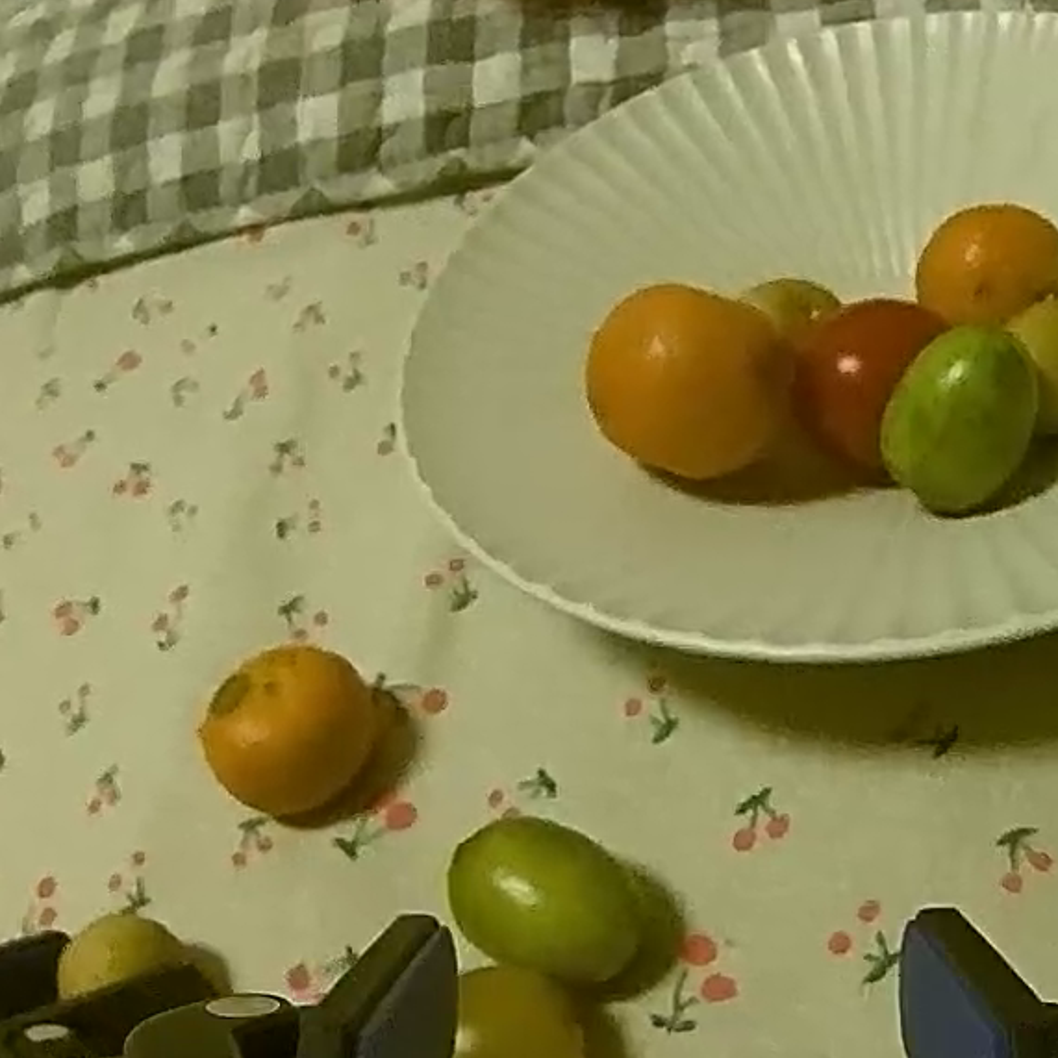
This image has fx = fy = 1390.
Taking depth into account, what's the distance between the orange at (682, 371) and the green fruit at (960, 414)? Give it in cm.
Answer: 5.3 cm.
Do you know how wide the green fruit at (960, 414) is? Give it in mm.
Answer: 27 mm.
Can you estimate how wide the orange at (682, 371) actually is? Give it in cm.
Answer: 4.0 cm.
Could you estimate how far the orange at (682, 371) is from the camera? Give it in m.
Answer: 0.258 m.
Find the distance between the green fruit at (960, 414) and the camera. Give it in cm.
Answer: 24.6 cm.
